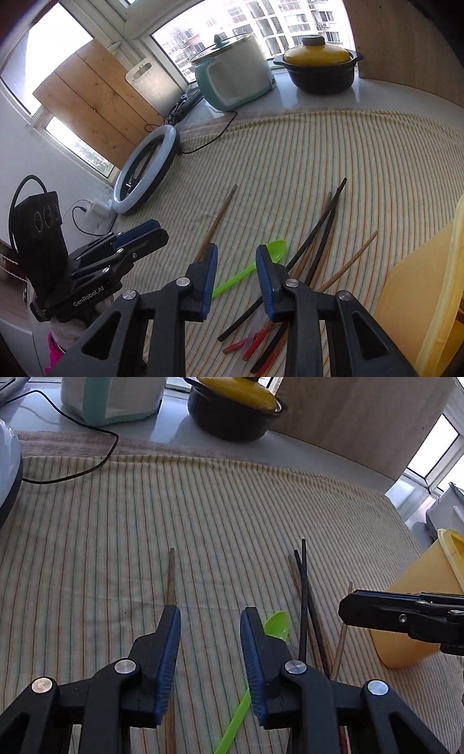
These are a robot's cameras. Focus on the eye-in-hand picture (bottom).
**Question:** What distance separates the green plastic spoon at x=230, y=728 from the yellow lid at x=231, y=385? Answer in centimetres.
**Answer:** 43.8 cm

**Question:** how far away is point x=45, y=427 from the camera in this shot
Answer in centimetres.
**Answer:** 27.8 cm

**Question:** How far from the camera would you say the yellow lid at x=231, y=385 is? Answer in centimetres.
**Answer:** 36.5 cm

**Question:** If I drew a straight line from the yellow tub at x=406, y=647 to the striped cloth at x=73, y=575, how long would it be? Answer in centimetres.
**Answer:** 32.6 cm

